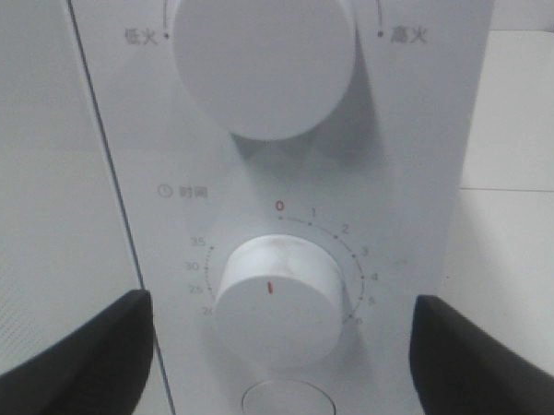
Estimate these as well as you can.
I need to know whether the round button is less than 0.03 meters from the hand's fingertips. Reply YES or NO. NO
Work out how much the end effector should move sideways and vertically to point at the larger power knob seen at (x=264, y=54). 0.005 meters left, then 0.068 meters up
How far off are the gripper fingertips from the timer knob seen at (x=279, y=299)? ~0.007 meters
